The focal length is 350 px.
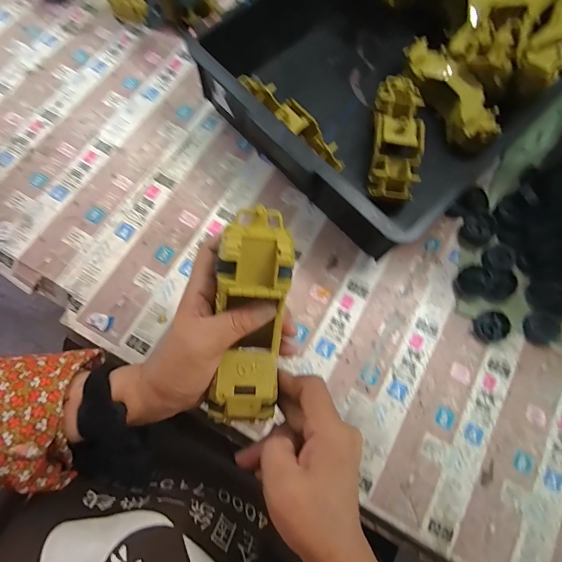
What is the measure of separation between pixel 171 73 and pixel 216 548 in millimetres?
581

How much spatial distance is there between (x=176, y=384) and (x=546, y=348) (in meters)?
0.430

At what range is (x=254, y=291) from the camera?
0.250 meters

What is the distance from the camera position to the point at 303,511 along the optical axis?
0.761ft

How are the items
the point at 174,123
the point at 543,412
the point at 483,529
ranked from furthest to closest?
the point at 174,123 → the point at 543,412 → the point at 483,529

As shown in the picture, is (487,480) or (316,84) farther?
(316,84)

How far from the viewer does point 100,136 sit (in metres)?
0.476

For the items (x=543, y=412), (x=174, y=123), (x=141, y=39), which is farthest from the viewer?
(x=141, y=39)

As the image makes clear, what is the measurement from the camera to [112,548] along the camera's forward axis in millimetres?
229

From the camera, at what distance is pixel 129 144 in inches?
18.54

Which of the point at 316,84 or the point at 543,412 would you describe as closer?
the point at 543,412

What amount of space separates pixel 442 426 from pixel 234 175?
0.397 m

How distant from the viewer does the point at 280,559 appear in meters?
0.309

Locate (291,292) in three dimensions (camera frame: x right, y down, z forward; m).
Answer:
(0.013, 0.014, 0.426)

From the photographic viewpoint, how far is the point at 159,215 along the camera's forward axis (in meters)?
0.444

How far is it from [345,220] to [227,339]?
0.258m

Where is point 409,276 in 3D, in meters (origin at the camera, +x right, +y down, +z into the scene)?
(0.163, -0.006, 0.443)

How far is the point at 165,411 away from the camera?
0.917ft

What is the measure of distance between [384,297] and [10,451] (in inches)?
15.09

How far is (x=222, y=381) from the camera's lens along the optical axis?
27.2 centimetres

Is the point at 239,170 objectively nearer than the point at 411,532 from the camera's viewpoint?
No

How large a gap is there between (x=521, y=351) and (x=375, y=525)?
0.268m

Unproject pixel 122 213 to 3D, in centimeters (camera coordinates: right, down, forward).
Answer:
(-20.1, -8.5, 44.2)
